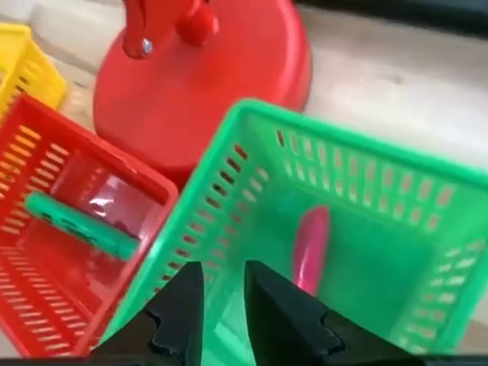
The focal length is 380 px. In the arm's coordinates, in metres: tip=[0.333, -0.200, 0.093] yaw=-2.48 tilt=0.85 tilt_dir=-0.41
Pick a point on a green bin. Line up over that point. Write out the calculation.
Green bin: pixel (359, 211)
Where the gripper would land: (305, 306)
Offset right in the image ≈ 0.032 m
Offset up in the image ≈ 0.043 m
Image right, in the arm's axes = (cos(yaw), sin(yaw)) = (cos(-2.48), sin(-2.48)) = (-0.789, -0.614)
Image up, in the arm's axes = (-sin(yaw), cos(yaw)) = (0.614, -0.789)
Move = offset right * image right + offset up * image up = 0.032 * (-0.789, -0.614) + 0.043 * (0.614, -0.789) = (0.001, -0.054) m
New position = tip + move = (0.333, -0.200) + (0.001, -0.054) = (0.334, -0.254) m
Length of the move = sqrt(0.001^2 + (-0.054)^2) = 0.054 m
Lined up already (within 0.02 m)? 0.054 >= 0.02, so no
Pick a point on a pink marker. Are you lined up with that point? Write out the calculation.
Pink marker: pixel (310, 263)
Where the gripper would land: (305, 306)
Offset right in the image ≈ 0.008 m
Offset up in the image ≈ 0.019 m
Image right, in the arm's axes = (cos(yaw), sin(yaw)) = (cos(-2.48), sin(-2.48)) = (-0.789, -0.614)
Image up, in the arm's axes = (-sin(yaw), cos(yaw)) = (0.614, -0.789)
Move = offset right * image right + offset up * image up = 0.008 * (-0.789, -0.614) + 0.019 * (0.614, -0.789) = (0.005, -0.020) m
New position = tip + move = (0.333, -0.200) + (0.005, -0.020) = (0.338, -0.220) m
Length of the move = sqrt(0.005^2 + (-0.020)^2) = 0.021 m
Lined up (within 0.02 m)? 0.021 >= 0.02, so no
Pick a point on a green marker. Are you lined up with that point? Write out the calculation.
Green marker: pixel (81, 225)
Where the gripper would land: (305, 306)
Offset right in the image ≈ -0.131 m
Offset up in the image ≈ 0.056 m
Image right, in the arm's axes = (cos(yaw), sin(yaw)) = (cos(-2.48), sin(-2.48)) = (-0.789, -0.614)
Image up, in the arm's axes = (-sin(yaw), cos(yaw)) = (0.614, -0.789)
Move = offset right * image right + offset up * image up = -0.131 * (-0.789, -0.614) + 0.056 * (0.614, -0.789) = (0.138, 0.036) m
New position = tip + move = (0.333, -0.200) + (0.138, 0.036) = (0.471, -0.164) m
Length of the move = sqrt(0.138^2 + 0.036^2) = 0.143 m
Lined up (within 0.02 m)? 0.143 >= 0.02, so no
